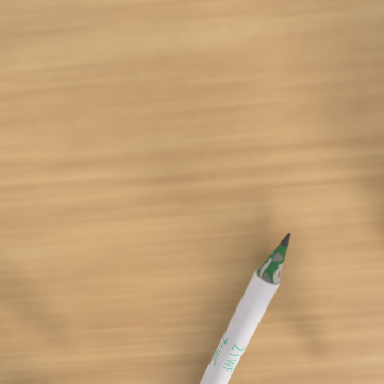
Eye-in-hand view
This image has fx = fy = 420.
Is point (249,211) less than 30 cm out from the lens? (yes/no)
Yes.
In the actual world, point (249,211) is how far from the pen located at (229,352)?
Approximately 4.6 cm.
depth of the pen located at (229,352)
Approximately 13.0 cm.
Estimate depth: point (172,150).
Approximately 11.7 cm.
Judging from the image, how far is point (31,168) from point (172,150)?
Approximately 4.1 cm.
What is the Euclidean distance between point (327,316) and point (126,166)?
Approximately 7.9 cm.
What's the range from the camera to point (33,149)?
Approximately 12.0 cm.
